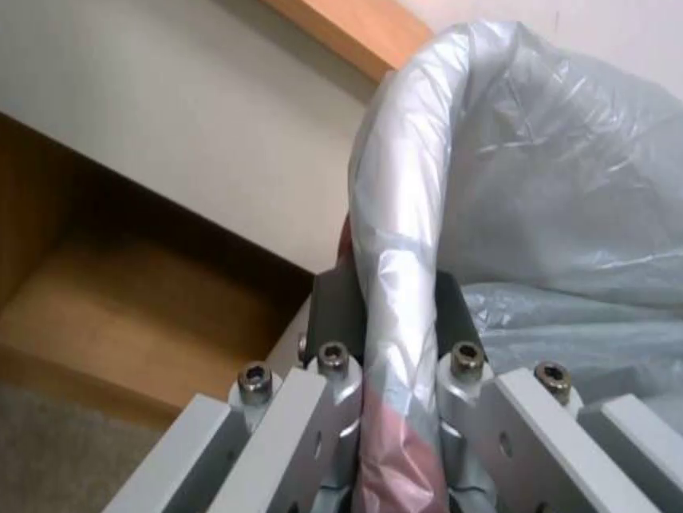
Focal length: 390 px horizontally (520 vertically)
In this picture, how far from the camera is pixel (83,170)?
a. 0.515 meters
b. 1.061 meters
a. 0.515 meters

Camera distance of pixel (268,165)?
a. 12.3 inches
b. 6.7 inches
a. 12.3 inches

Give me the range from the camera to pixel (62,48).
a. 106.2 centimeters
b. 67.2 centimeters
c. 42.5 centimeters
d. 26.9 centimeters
d. 26.9 centimeters

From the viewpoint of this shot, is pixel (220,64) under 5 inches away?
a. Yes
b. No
b. No

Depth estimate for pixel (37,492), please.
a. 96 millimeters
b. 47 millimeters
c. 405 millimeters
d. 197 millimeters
c. 405 millimeters

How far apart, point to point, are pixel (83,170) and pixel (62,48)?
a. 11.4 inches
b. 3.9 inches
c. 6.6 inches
a. 11.4 inches

